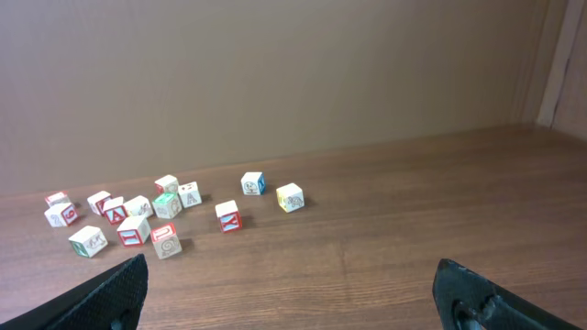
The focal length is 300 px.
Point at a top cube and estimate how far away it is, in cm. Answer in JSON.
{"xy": [253, 178], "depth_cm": 50.8}
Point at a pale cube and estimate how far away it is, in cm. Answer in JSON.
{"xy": [290, 195], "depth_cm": 44.9}
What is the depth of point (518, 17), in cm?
54.4
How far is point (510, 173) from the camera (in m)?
0.470
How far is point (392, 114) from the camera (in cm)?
61.8
